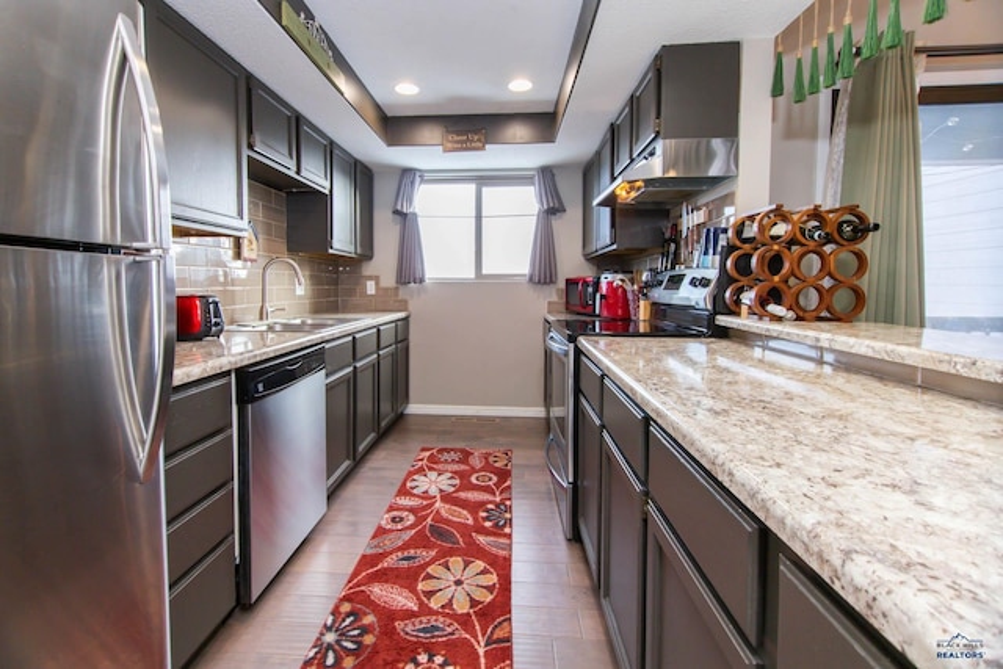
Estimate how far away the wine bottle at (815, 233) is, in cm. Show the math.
Endpoints: (800, 228), (829, 236)
True span ≈ 11.5 cm
Span in pixels = √((829 - 800)² + (236 - 228)²) = 30 px
Focal length ≈ 470 px
Depth = focal length × true span / span in pixels = 470 × 11.5 / 30 = 180.2 cm
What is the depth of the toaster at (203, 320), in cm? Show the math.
Endpoints: (176, 317), (223, 317)
True span ≈ 18.3 cm
Span in pixels = 223 - 176 = 47 px
Depth = focal length × true span / span in pixels = 470 × 18.3 / 47 = 183.0 cm
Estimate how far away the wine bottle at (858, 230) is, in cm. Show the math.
Endpoints: (837, 224), (879, 230)
True span ≈ 15.3 cm
Span in pixels = √((879 - 837)² + (230 - 224)²) = 42 px
Depth = focal length × true span / span in pixels = 470 × 15.3 / 42 = 171.2 cm
